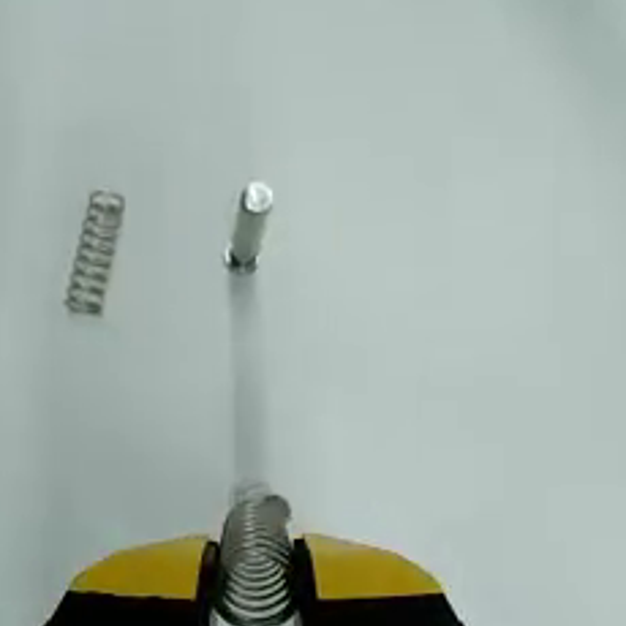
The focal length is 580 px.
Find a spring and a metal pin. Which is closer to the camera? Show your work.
Spring: pixel (88, 284), depth ≈ 23.9 cm
Metal pin: pixel (257, 197), depth ≈ 19.5 cm
Compare the depths: 19.5 < 23.9
Closer: metal pin
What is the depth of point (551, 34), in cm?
32.5
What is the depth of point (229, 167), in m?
0.264
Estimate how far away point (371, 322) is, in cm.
24.5
